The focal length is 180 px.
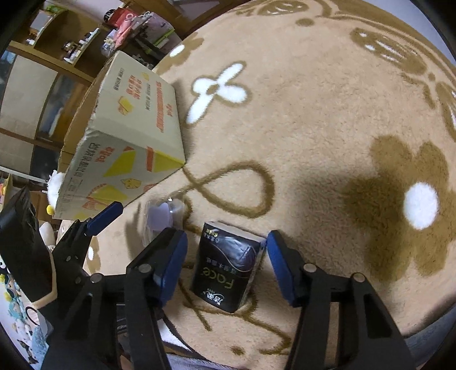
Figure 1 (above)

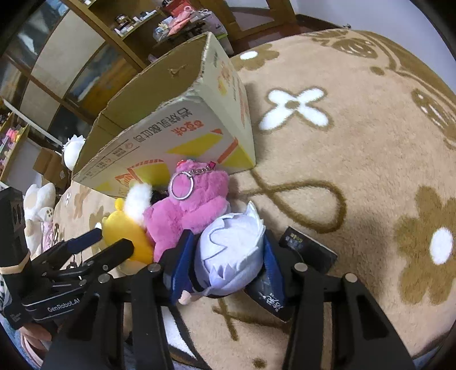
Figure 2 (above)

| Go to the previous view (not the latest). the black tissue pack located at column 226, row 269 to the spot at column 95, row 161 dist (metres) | 0.139 |
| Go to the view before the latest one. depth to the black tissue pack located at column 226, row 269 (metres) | 0.107 |
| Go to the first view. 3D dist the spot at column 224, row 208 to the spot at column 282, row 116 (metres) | 0.089 |
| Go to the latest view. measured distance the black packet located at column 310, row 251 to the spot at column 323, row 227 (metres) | 0.028 |
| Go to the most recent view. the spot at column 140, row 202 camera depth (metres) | 0.180 |
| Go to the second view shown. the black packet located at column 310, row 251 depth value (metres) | 0.107 |
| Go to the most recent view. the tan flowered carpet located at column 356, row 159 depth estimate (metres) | 0.126 |
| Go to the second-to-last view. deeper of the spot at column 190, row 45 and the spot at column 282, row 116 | spot at column 190, row 45 |
